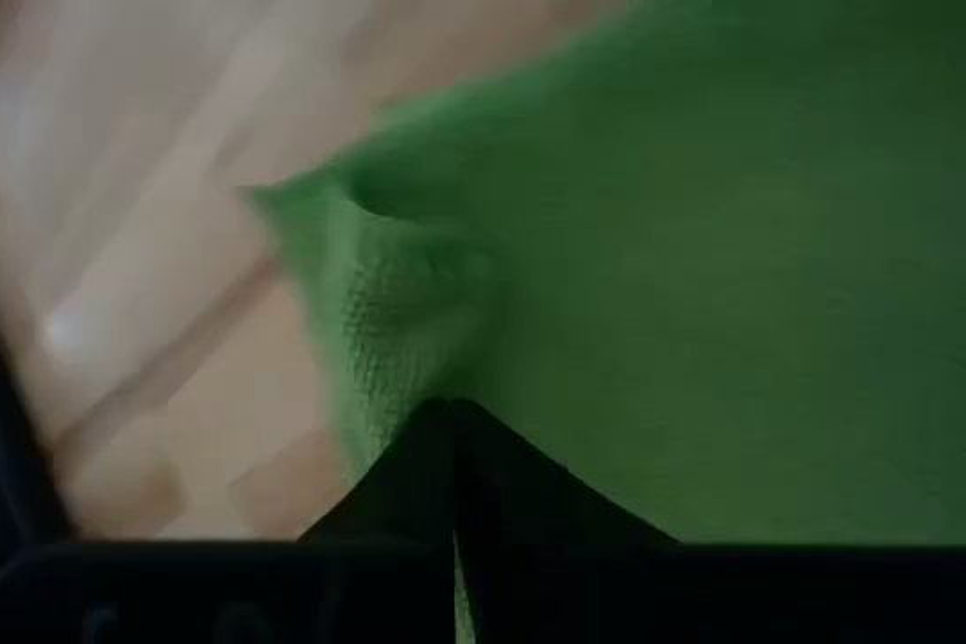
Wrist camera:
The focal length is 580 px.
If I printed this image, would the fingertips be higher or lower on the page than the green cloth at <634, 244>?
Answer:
Lower
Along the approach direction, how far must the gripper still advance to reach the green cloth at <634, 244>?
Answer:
0.020 m
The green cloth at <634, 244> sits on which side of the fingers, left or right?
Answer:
Right
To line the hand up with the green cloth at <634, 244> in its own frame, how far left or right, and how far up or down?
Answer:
0.037 m right, 0.031 m up
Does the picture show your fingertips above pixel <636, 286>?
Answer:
No
